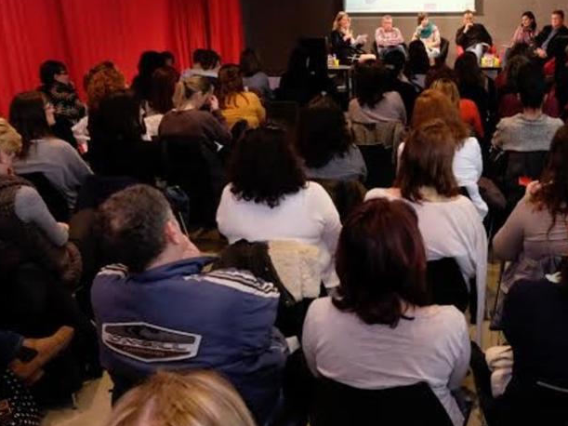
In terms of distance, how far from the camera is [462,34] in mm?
9138

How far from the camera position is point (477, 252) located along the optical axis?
2.55 m

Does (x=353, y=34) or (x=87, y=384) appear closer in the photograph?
(x=87, y=384)

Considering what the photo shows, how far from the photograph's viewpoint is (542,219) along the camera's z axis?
242 cm

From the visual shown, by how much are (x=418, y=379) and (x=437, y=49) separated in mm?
8406

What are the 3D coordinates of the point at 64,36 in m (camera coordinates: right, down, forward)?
(-2.24, -1.83, 7.13)

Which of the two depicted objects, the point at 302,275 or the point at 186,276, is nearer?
the point at 186,276

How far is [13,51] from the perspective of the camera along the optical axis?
641 cm

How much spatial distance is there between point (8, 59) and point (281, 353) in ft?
17.6

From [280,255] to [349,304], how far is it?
721 millimetres

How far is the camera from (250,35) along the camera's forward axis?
11517mm

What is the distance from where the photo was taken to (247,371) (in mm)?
1886

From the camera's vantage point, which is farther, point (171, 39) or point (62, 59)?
point (171, 39)

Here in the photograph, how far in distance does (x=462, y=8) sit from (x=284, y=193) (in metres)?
8.80

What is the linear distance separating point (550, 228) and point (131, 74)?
6.85m

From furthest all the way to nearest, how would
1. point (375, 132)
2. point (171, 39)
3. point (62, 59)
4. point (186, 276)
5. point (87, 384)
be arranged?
point (171, 39), point (62, 59), point (375, 132), point (87, 384), point (186, 276)

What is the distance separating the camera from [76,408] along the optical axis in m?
3.03

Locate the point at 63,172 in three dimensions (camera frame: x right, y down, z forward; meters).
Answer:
(-1.14, -0.22, 3.67)

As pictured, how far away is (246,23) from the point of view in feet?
37.8

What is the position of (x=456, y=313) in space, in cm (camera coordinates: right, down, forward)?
(47, 27, 174)

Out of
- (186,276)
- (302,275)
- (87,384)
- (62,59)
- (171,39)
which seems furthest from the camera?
(171,39)

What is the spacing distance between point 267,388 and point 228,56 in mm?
9531

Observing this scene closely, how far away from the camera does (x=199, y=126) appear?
4250 millimetres
